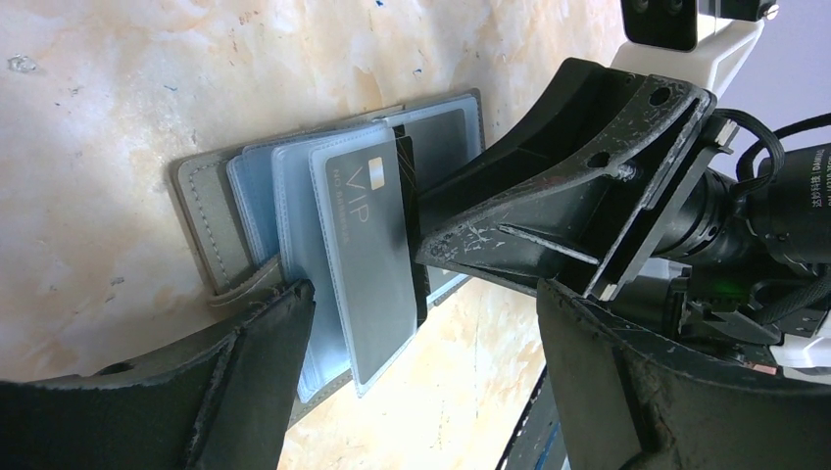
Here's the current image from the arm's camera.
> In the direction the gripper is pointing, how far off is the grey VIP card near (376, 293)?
0.7cm
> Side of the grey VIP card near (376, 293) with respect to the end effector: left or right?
left
